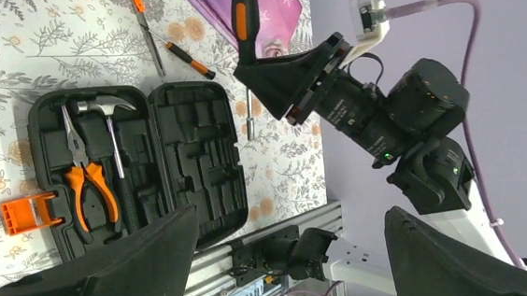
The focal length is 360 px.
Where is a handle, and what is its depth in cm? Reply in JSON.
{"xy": [245, 5], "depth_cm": 38.1}
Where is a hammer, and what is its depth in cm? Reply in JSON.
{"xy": [104, 105], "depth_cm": 44.9}
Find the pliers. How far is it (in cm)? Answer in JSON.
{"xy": [85, 170], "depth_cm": 43.1}
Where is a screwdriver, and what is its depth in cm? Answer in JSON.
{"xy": [170, 46], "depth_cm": 55.2}
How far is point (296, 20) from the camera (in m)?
0.805
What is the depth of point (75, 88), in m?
0.445
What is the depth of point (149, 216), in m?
0.494
